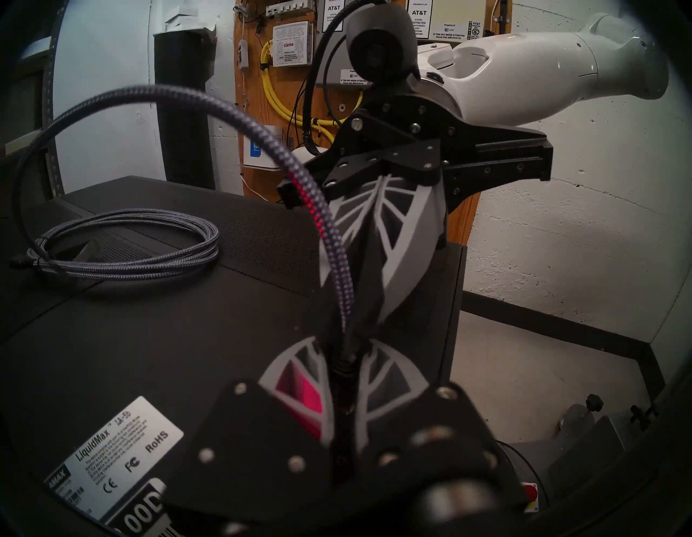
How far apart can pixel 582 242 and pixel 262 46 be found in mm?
1581

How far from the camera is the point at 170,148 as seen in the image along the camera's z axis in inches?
51.24

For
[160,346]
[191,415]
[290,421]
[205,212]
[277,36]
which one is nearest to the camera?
[290,421]

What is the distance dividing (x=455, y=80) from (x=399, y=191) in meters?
0.162

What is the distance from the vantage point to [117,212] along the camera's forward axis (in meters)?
0.268

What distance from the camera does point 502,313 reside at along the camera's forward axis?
1163 millimetres

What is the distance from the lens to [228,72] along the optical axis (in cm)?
121.1

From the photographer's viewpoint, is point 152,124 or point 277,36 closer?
point 277,36

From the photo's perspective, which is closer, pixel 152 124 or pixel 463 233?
pixel 463 233

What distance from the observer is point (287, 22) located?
0.932 m

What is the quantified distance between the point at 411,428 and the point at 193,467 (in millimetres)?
52

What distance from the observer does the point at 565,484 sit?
43.9cm

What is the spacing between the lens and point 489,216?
1009 millimetres

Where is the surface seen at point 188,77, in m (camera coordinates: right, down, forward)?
(-0.807, -0.977, 1.168)

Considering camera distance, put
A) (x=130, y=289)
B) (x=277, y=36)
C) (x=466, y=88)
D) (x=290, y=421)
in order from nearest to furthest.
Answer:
(x=290, y=421) < (x=130, y=289) < (x=466, y=88) < (x=277, y=36)

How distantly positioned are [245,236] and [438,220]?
0.630 ft

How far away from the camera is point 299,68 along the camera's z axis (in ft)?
3.365

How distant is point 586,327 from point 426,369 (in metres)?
1.392

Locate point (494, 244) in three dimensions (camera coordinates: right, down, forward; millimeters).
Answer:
(625, -88, 1050)

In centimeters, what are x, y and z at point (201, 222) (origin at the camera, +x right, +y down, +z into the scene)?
(-14.1, -4.3, 25.1)

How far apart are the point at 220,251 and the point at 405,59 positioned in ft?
0.621

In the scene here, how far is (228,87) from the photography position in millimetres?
1251

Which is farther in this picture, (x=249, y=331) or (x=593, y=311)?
(x=593, y=311)
